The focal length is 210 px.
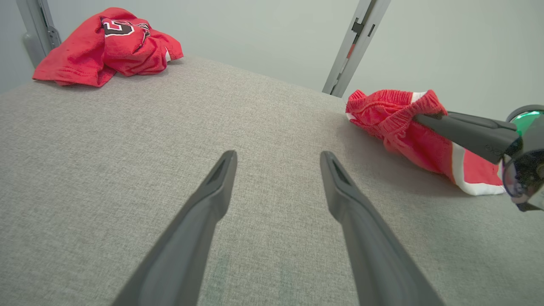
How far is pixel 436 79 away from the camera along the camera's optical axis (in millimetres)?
675

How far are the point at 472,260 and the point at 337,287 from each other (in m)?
0.158

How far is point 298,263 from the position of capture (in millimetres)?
162

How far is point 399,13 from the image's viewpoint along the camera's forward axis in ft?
1.892

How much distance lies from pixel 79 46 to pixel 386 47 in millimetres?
739

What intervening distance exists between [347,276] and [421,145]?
0.527 feet

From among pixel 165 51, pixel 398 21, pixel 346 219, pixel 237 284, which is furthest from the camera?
pixel 398 21

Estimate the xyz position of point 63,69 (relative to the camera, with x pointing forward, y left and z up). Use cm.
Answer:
(23.9, 25.7, 9.4)

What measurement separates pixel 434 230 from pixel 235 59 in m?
0.690

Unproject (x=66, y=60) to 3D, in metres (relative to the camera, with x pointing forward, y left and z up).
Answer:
(0.243, 0.256, 0.106)

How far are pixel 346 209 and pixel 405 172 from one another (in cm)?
24.8

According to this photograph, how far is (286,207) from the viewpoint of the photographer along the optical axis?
194 millimetres

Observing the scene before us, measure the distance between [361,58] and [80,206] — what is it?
74.9cm

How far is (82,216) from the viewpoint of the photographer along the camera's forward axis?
0.150m

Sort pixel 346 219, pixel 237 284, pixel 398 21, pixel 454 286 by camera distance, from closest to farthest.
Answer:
pixel 346 219 < pixel 237 284 < pixel 454 286 < pixel 398 21

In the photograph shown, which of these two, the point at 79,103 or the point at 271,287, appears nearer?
the point at 271,287

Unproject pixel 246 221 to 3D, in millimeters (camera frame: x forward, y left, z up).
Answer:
(176, 22, -66)

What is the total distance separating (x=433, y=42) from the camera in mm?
608

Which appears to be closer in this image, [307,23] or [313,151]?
[313,151]

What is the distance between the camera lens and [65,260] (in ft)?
0.423

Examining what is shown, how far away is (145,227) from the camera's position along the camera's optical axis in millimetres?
155

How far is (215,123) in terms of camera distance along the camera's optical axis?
25.6cm

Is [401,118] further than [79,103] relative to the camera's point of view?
No
